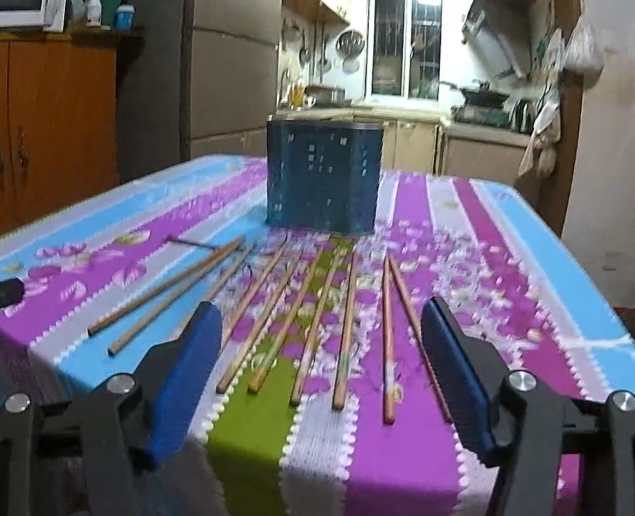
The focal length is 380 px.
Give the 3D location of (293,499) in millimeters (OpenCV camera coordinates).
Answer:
(-14, 136, 182)

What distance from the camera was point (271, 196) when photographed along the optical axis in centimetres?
48.4

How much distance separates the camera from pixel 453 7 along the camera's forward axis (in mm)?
2918

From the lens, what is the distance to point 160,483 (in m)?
0.212

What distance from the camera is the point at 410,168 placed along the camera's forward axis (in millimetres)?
3187

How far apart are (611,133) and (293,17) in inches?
104.53

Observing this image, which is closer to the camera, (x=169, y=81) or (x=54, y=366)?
(x=54, y=366)

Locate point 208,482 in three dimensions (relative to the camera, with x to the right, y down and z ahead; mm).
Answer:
(-66, 140, 196)

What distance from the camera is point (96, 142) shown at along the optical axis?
3.225 feet

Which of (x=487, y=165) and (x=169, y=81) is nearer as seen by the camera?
(x=169, y=81)

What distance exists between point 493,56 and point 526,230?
246.5cm

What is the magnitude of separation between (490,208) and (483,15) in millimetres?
2076

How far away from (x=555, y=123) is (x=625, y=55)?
491 millimetres

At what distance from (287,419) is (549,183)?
5.657 feet

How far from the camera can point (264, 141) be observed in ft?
4.742

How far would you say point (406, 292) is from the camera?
34.5cm

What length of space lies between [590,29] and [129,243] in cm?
171.3

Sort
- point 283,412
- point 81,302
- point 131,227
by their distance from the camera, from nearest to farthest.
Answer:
point 283,412 → point 81,302 → point 131,227

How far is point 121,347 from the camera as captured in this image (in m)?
0.252

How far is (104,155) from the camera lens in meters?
1.028

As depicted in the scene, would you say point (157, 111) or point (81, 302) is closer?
point (81, 302)

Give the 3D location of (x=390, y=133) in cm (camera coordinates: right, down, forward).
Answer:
(63.6, -106.6, 311.7)

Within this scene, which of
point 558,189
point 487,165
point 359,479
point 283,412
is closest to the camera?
point 359,479
